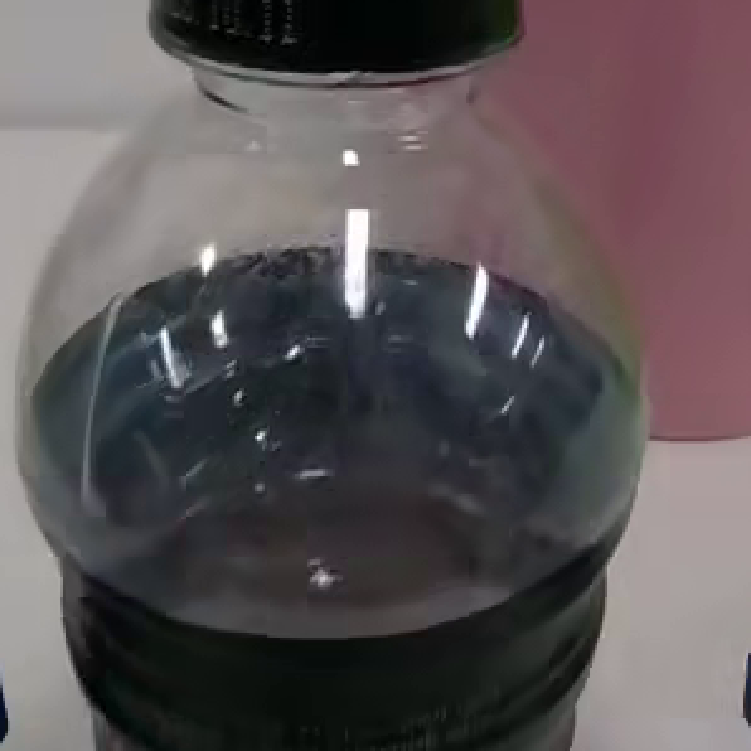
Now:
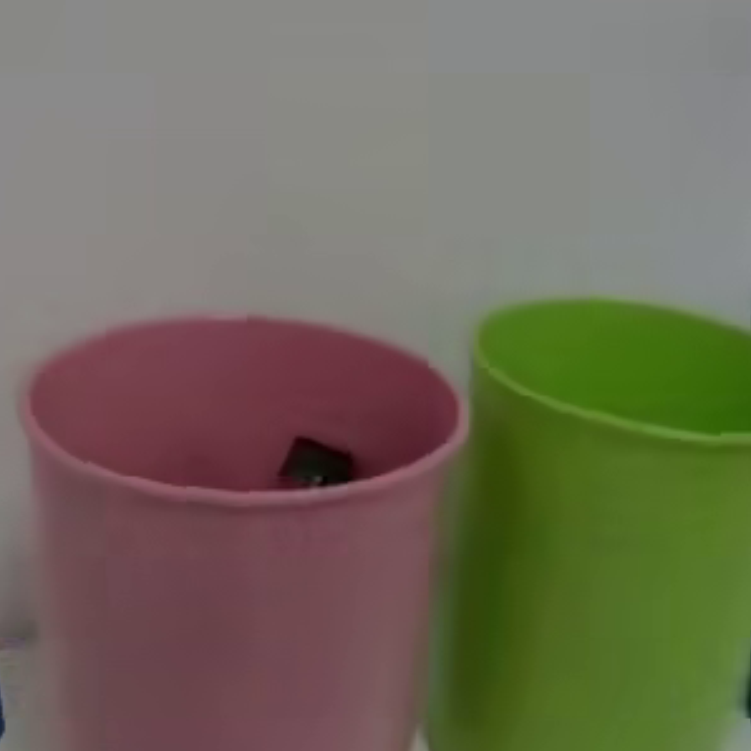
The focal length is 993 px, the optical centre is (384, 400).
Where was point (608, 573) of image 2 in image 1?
out of view
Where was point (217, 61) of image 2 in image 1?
out of view
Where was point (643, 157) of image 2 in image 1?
out of view
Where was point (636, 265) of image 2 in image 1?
out of view
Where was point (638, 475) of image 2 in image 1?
out of view
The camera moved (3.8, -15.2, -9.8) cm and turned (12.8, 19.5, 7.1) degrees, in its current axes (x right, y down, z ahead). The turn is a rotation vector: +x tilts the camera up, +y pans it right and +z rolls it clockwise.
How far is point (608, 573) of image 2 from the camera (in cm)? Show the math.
Same point in image 1: out of view, so can't triangulate
Depth by eye ≈ 39.7 cm
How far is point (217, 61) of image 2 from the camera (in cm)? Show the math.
Same point in image 1: out of view, so can't triangulate
Depth by eye ≈ 46.5 cm
